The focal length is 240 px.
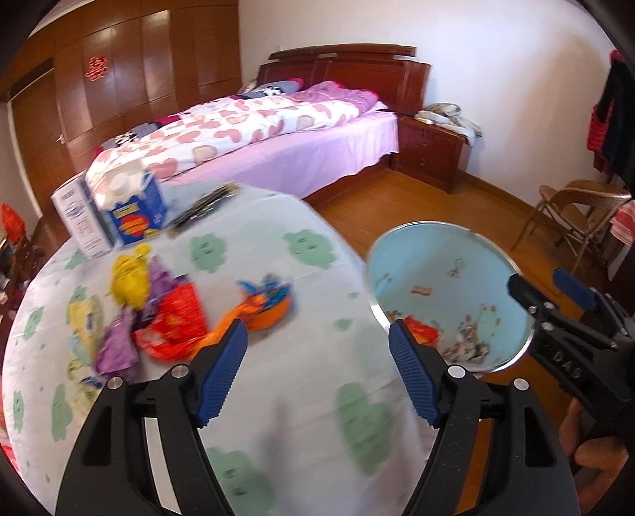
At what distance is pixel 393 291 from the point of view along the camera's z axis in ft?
1.246

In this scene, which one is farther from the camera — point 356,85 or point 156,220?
point 356,85

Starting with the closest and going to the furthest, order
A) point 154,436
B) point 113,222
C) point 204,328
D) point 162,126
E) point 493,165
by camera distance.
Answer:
point 154,436, point 204,328, point 113,222, point 162,126, point 493,165

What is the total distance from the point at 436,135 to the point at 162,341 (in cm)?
183.5

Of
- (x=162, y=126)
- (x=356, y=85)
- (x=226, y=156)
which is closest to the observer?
(x=226, y=156)

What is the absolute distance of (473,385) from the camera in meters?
0.062

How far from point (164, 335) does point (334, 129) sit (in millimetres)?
1334

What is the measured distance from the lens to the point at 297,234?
0.271m

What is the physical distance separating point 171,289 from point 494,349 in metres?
0.382

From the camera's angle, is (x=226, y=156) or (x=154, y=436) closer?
(x=154, y=436)

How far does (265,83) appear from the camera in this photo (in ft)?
7.487

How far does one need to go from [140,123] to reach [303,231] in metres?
3.358

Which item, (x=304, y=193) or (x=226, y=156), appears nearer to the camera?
(x=226, y=156)

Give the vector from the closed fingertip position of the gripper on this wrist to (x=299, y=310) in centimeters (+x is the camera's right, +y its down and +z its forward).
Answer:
(-1.5, 0.6, 7.0)

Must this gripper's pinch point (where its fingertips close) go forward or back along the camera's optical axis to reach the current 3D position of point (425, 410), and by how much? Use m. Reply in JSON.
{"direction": "back", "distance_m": 0.065}

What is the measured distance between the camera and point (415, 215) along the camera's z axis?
1.387 meters

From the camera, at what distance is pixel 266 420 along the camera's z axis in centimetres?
13.5

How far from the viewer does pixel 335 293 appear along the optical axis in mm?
212

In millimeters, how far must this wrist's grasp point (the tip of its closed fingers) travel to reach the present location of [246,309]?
69

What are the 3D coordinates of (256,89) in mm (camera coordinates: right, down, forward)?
(-598, -1674, 1918)

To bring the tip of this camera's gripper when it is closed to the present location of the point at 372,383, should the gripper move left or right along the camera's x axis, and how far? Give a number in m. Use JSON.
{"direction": "right", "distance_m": 0.038}

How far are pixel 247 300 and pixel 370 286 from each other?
0.381ft

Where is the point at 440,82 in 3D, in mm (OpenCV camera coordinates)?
(985, -1431, 1385)

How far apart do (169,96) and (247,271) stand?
345.8cm

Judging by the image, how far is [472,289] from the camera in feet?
1.073

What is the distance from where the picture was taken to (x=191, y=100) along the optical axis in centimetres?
247.1

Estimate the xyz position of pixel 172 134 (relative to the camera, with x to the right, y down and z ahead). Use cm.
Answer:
(-73.8, -64.6, 96.6)
